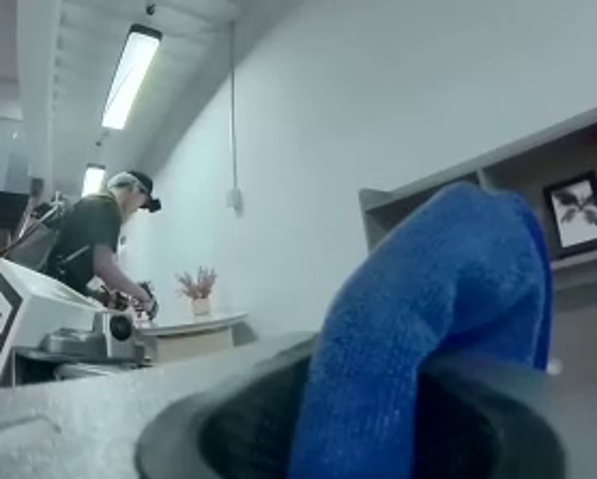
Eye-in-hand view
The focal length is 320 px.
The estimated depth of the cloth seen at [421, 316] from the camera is 3 in.
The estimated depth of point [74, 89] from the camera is 95 in.
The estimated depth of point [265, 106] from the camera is 61 in.
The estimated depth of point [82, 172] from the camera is 154 in.
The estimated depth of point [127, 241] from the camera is 176 in.
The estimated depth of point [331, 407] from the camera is 3 in.
